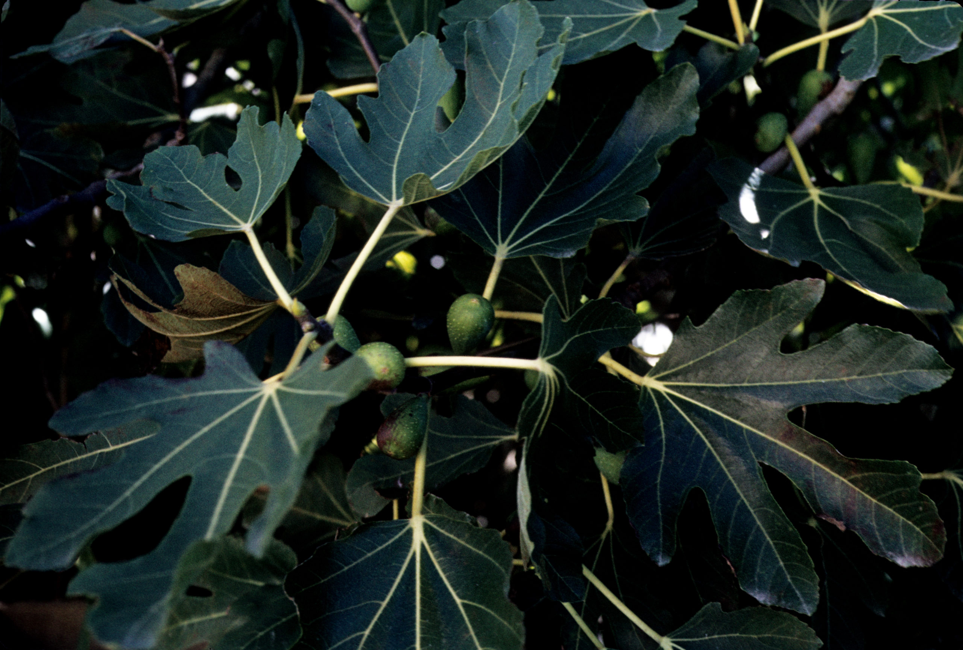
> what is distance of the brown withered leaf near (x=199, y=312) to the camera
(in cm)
about 48.9 cm
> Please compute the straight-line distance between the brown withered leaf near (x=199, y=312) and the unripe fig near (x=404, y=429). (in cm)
about 13.7 cm
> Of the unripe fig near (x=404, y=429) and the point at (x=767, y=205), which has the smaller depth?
the unripe fig near (x=404, y=429)
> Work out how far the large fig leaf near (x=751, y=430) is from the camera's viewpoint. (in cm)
about 51.3 cm
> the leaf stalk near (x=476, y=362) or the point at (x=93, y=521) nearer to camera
the point at (x=93, y=521)
